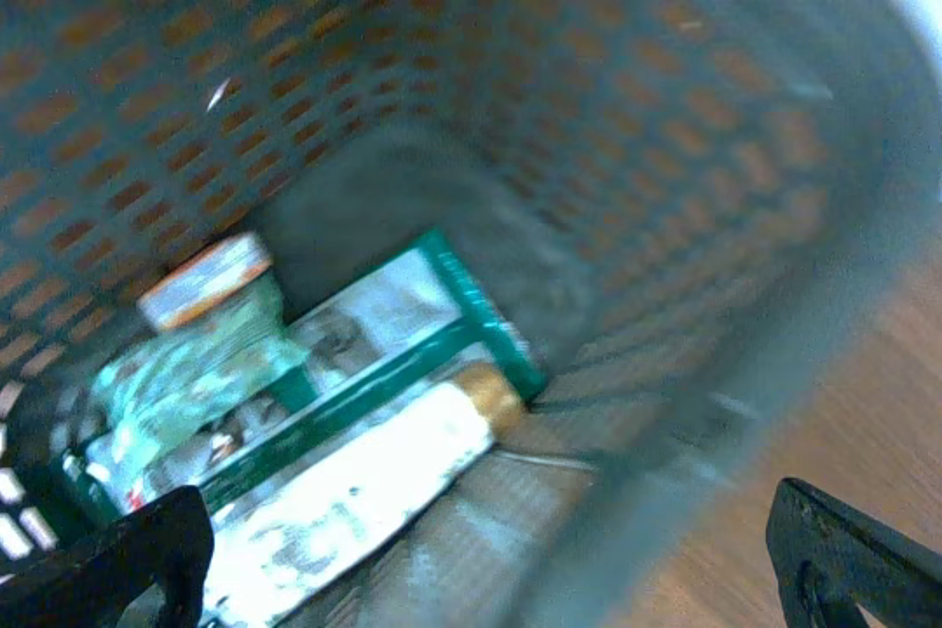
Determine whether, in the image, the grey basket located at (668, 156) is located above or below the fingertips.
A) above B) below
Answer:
A
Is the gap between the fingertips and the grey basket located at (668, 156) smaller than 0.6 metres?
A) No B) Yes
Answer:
B
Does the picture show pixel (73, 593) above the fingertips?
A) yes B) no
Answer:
B
